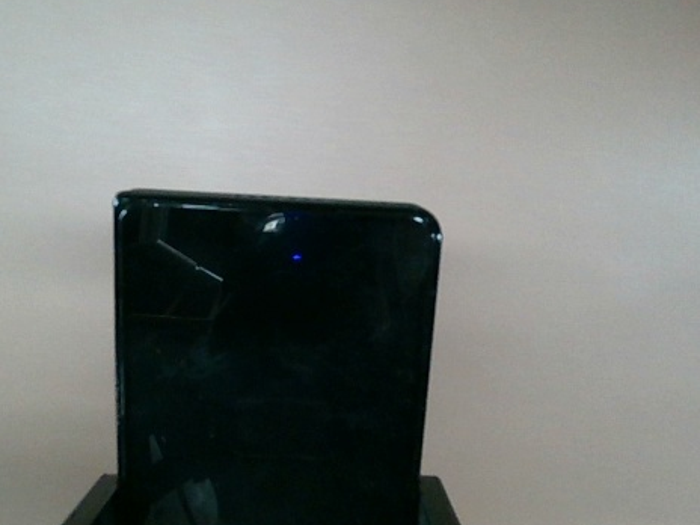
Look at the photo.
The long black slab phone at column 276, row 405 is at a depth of 12.9 centimeters.
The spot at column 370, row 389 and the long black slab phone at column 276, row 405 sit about 2.1 centimeters from each other.
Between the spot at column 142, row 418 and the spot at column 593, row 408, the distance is 34.4 centimeters.
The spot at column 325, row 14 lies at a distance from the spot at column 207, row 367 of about 25.3 centimeters.
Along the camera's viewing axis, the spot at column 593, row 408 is 39.5 centimeters out.
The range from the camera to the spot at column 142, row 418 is 12.8 centimeters.
